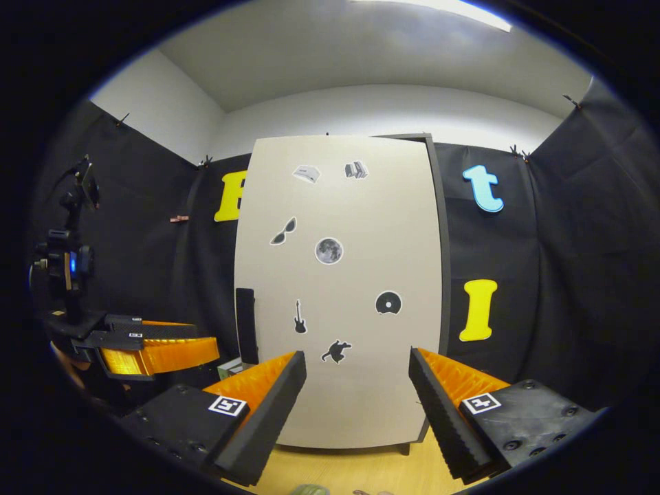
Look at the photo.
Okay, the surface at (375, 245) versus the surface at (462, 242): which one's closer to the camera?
surface at (375, 245)
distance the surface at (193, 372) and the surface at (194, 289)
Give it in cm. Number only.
51.6
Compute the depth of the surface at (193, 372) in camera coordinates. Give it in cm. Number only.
81.6
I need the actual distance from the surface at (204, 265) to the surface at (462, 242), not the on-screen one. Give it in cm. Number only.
115.4
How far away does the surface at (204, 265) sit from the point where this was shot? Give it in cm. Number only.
94.5
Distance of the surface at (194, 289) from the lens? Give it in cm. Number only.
93.4
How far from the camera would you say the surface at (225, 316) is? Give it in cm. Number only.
88.9
